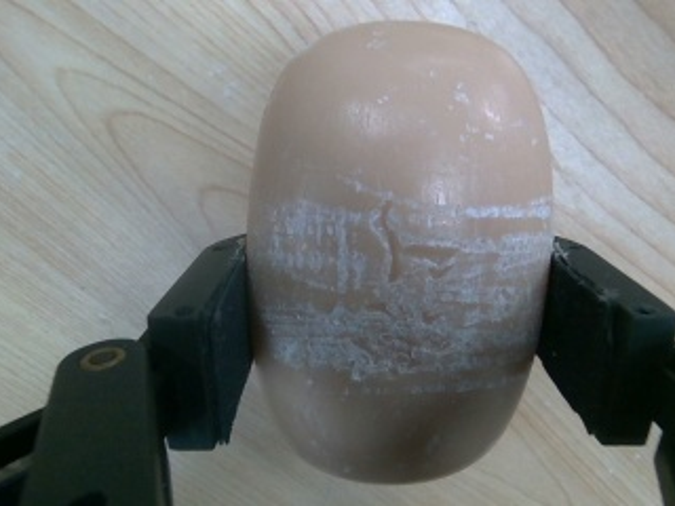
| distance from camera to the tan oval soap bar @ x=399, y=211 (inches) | 2.7 |
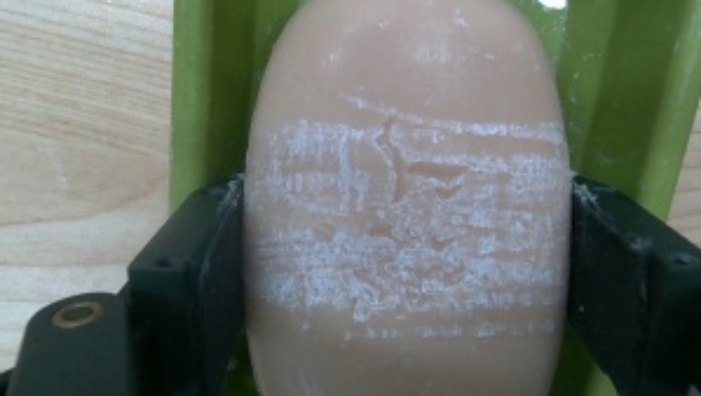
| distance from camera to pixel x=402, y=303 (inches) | 3.1 |
